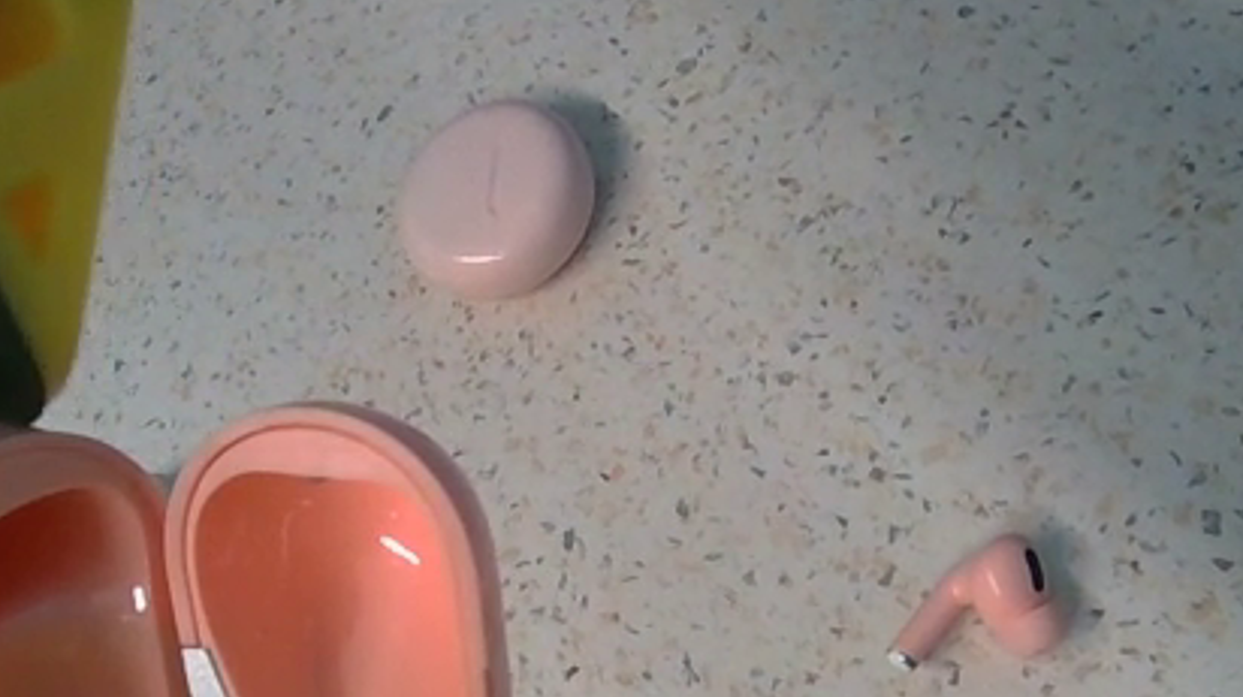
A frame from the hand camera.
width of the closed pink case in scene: 5.0 centimeters
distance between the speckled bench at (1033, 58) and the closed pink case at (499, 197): 11.7 centimeters
